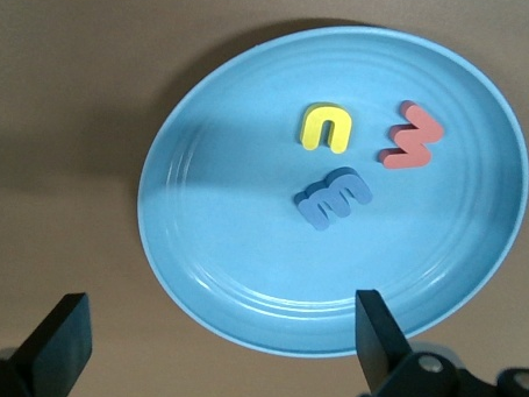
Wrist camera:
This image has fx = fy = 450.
- After exchanging the two side halves of this picture, would the left half contain the small red zigzag letter at (426, 130)?
= yes
- If I want to set a napkin beside the small red zigzag letter at (426, 130) on the side away from the yellow u-shaped letter at (322, 113), which side of the small red zigzag letter at (426, 130) is that in the image, left or right?
= right
